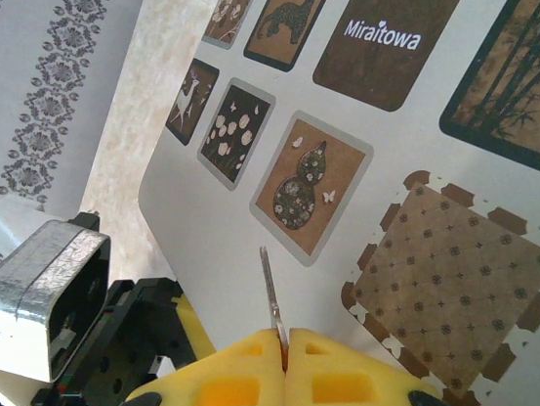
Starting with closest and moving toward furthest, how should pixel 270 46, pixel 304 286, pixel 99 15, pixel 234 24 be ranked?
1. pixel 304 286
2. pixel 270 46
3. pixel 234 24
4. pixel 99 15

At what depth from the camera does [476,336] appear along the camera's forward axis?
0.234ft

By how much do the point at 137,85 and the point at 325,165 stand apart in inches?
19.55

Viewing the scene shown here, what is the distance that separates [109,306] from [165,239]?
4.7 centimetres

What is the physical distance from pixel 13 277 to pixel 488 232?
13.6 cm

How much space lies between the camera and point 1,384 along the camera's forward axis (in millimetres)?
149

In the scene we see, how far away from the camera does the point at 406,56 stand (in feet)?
0.322

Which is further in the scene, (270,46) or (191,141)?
(191,141)

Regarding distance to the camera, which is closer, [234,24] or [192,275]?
[192,275]

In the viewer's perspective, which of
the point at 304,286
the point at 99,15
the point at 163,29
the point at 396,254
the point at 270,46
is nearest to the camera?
the point at 396,254

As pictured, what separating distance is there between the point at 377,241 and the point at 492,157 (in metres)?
0.031

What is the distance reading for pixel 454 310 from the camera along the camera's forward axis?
0.075 m

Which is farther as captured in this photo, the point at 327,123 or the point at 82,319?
the point at 82,319

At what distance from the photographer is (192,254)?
0.157m

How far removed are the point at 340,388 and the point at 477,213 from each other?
1.72 inches

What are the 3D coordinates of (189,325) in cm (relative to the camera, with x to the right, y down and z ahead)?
(-4.0, 6.1, 19.3)

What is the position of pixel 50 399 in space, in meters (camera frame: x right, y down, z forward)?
(-0.088, 0.079, 0.154)

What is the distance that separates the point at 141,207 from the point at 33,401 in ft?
0.322

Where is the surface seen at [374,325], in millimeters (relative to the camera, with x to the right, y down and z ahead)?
(24, 28, 88)

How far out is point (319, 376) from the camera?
0.070 meters

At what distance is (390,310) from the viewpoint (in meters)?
0.086

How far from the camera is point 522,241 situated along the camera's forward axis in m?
0.069

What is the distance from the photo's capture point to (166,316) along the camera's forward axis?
194 mm
